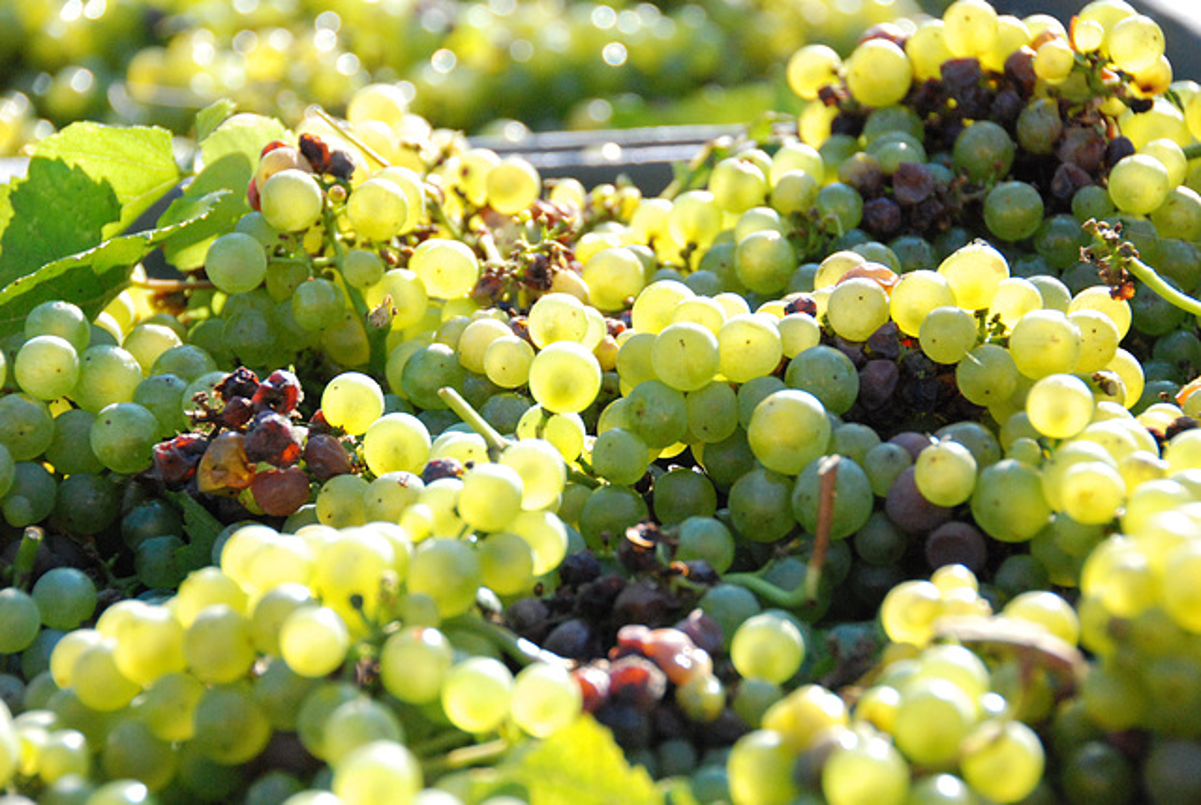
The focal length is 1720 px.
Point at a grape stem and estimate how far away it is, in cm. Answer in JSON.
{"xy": [815, 560], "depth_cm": 30.1}
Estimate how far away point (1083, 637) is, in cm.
26.7
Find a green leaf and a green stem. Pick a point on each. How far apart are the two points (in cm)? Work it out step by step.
Green leaf: at (220, 175), depth: about 42.9 cm
Green stem: at (505, 640), depth: about 28.6 cm
Difference across the image: about 12.5 cm
Depth difference = 42.9 - 28.6 = 14.3 cm
Straight-line distance = sqrt(difference across the image^2 + depth difference^2) = sqrt(12.5^2 + 14.3^2) = 19.0 cm
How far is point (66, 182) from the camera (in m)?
0.432
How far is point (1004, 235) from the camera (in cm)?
40.0
